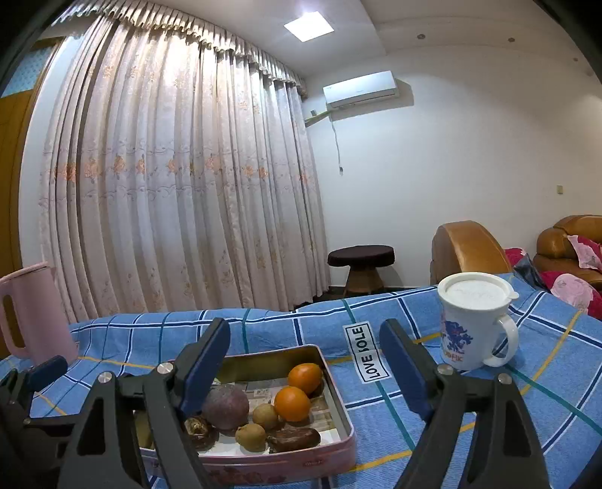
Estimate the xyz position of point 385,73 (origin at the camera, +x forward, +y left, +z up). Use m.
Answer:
(1.721, -0.852, 1.934)

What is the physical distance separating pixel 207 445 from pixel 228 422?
0.121 ft

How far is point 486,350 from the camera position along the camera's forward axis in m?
0.19

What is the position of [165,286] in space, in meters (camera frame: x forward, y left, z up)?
(1.106, 0.761, -0.150)

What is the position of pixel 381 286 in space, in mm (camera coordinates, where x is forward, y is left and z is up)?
(2077, -735, -253)

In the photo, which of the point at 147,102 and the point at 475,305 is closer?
the point at 475,305

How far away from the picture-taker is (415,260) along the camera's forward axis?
2238 mm

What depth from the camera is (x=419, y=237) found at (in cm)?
217.3

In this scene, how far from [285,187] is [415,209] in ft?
4.35

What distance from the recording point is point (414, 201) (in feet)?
6.94

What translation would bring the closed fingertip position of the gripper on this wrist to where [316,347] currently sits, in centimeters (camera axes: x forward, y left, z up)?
(12.5, -1.4, -6.6)

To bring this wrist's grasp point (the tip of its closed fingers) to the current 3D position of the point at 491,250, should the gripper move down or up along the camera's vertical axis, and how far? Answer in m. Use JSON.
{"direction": "up", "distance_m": 0.080}

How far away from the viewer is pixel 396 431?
0.506 feet

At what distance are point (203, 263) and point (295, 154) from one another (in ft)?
4.82

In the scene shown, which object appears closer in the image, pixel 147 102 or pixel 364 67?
pixel 147 102

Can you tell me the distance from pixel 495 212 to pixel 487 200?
0.16 meters

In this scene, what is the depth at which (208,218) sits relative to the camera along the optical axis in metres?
1.30

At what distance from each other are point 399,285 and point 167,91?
2.71 meters

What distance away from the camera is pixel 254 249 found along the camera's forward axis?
165.2cm

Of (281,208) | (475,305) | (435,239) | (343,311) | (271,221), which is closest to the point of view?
(475,305)

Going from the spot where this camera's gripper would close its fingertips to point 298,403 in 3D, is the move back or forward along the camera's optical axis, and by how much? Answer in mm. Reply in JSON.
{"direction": "forward", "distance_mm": 57}

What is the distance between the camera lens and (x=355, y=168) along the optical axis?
231.7cm

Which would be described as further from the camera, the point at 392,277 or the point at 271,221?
the point at 392,277

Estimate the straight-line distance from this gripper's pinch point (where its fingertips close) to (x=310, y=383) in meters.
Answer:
0.14

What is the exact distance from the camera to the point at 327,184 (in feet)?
8.14

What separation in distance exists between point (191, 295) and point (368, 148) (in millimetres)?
2173

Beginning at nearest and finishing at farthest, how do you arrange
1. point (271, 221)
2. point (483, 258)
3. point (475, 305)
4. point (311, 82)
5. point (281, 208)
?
point (475, 305) < point (483, 258) < point (271, 221) < point (281, 208) < point (311, 82)
